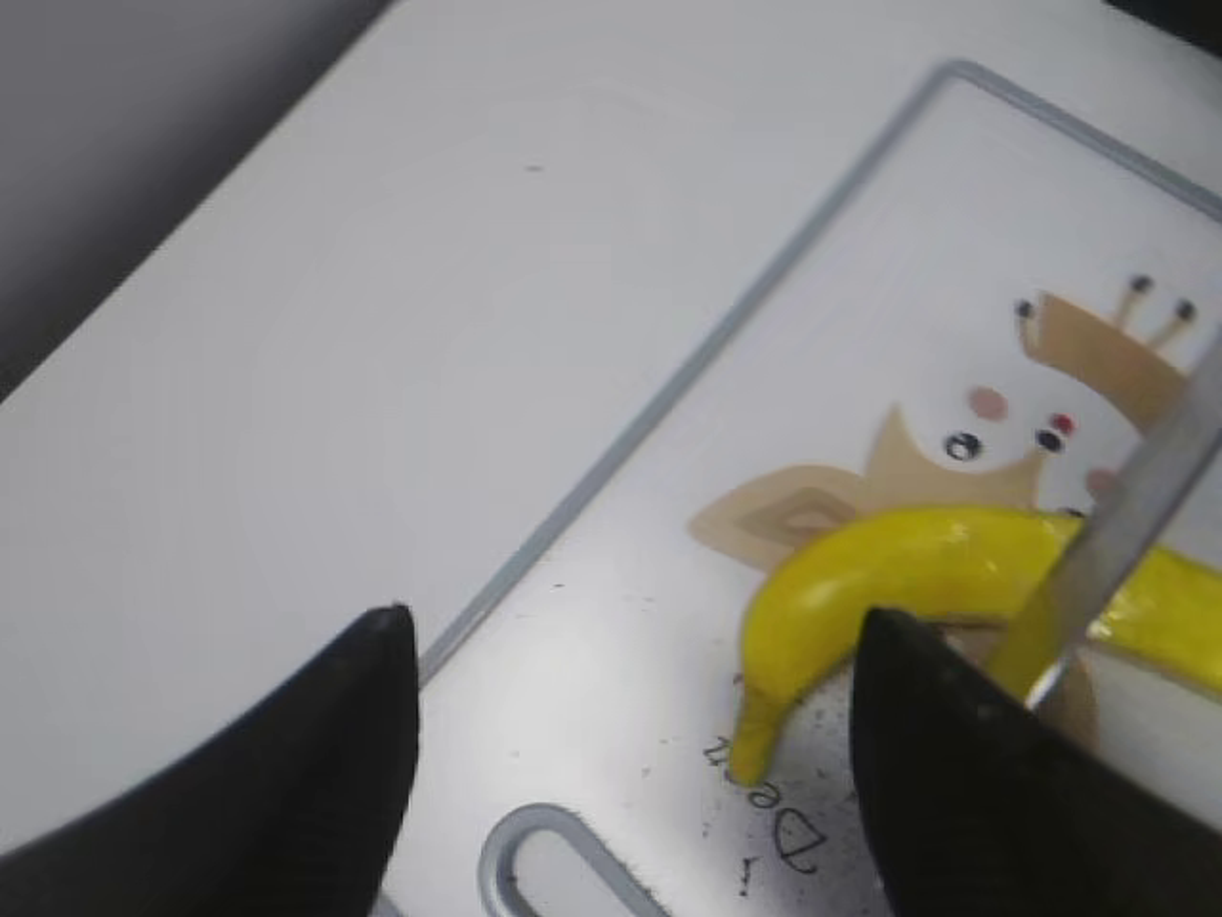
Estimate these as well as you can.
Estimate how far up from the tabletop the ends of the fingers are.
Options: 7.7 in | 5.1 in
7.7 in
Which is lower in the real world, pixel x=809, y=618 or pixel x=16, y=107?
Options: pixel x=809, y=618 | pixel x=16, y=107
pixel x=809, y=618
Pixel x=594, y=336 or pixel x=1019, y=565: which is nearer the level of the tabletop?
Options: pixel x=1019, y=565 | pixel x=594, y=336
pixel x=594, y=336
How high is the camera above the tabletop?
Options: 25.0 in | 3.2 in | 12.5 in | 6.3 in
12.5 in
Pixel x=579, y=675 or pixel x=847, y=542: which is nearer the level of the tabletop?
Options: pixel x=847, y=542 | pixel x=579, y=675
pixel x=579, y=675
